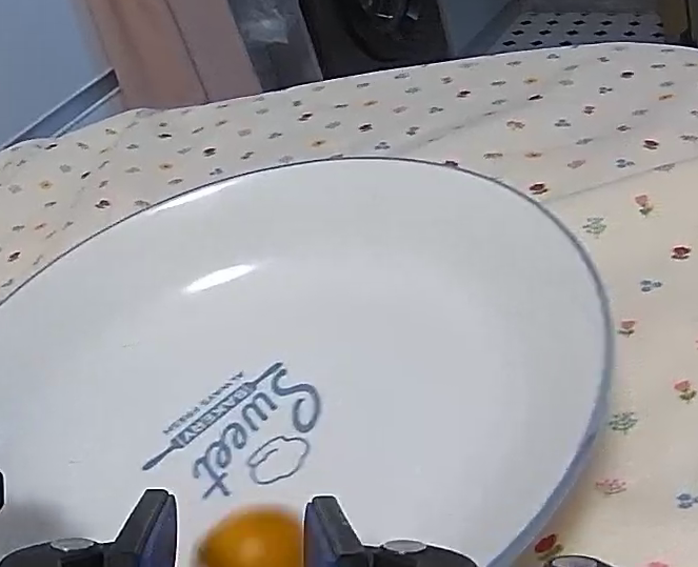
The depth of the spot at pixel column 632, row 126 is 333 millimeters.
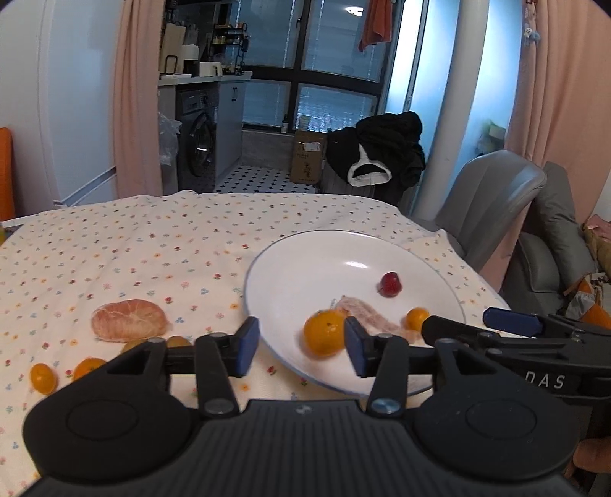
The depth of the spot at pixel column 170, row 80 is 1131 millimeters.
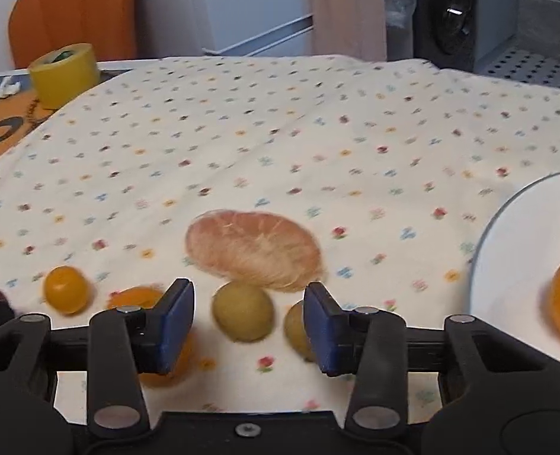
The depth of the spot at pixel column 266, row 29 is 990 millimeters.
